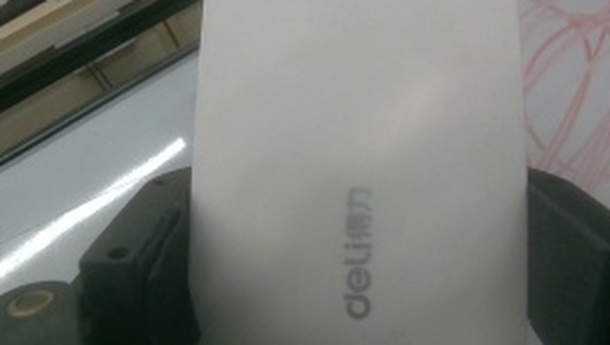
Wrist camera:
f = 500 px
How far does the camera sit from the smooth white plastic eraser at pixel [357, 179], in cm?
8.7 cm
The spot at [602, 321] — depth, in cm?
7.0 cm
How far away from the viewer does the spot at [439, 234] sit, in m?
0.087 m
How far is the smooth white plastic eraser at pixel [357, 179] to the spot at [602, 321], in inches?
1.7 in
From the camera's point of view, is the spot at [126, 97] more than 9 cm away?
yep
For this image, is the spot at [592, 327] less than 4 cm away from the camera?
nope
